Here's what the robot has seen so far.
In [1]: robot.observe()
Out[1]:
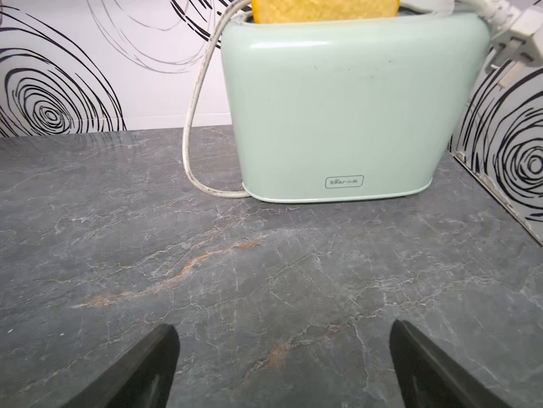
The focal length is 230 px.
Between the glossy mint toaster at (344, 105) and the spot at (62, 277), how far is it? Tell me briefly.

Around 301mm, point to point.

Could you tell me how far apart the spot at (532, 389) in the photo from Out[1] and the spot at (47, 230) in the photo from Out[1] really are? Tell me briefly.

Around 460mm, point to point.

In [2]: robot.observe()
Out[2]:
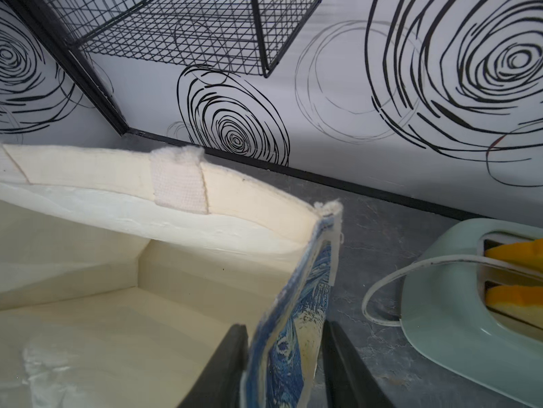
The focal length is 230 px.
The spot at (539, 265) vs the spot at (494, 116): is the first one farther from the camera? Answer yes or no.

No

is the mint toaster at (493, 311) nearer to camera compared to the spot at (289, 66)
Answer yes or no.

Yes

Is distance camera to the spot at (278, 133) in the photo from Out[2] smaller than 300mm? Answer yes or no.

No

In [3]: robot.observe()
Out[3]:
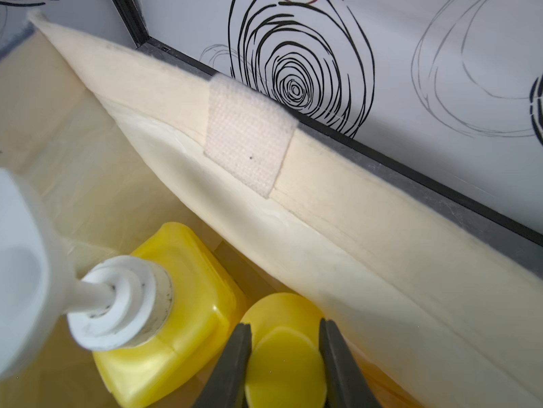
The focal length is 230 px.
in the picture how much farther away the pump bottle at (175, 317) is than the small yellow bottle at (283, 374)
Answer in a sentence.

The pump bottle at (175, 317) is farther by 39mm.

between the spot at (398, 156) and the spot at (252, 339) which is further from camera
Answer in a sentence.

It would be the spot at (398, 156).

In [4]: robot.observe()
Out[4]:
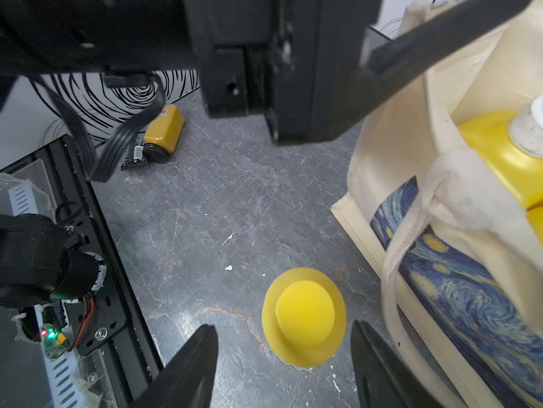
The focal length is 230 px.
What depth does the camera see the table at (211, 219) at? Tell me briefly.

Close to 395mm.

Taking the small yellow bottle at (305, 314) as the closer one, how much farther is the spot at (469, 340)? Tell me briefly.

by 93mm

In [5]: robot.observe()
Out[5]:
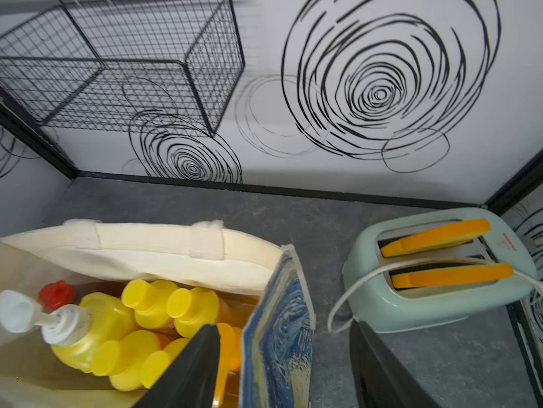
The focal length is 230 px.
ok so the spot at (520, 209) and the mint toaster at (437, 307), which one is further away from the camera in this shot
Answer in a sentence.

I think the spot at (520, 209).

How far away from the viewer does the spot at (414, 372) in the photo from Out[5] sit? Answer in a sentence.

I'd say 366mm.

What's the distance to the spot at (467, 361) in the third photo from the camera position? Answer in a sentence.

I'd say 82mm.

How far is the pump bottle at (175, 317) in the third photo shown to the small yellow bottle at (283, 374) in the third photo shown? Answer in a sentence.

I get 64mm.

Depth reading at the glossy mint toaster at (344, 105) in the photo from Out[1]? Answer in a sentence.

It's about 178mm away.

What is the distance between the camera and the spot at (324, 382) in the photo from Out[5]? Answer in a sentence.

The depth is 379mm.

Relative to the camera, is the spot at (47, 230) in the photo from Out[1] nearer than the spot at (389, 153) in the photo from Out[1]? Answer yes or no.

No

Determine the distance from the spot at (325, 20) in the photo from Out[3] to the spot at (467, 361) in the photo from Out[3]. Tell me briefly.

Best guess: 402mm.

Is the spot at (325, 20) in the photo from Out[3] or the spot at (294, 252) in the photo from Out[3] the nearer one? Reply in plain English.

Looks like the spot at (294, 252) in the photo from Out[3].

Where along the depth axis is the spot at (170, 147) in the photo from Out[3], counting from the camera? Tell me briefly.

About 126mm.

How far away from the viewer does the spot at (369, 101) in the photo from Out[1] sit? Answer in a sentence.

It's 174mm away.

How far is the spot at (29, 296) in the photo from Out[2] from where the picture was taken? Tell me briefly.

Depth: 236mm.

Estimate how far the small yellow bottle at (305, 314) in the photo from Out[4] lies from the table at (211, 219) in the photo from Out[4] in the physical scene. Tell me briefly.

Approximately 314mm.

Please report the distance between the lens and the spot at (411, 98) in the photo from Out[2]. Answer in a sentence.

It's about 327mm away.

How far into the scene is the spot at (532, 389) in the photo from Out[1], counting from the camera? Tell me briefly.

138mm.

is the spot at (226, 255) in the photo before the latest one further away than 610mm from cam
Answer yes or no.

No

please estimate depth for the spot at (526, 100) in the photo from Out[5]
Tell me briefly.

329mm, roughly.

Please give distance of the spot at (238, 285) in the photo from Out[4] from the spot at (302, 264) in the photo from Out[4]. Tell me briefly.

About 101mm apart.

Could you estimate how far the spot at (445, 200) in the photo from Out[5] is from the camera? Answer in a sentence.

I'd estimate 529mm.

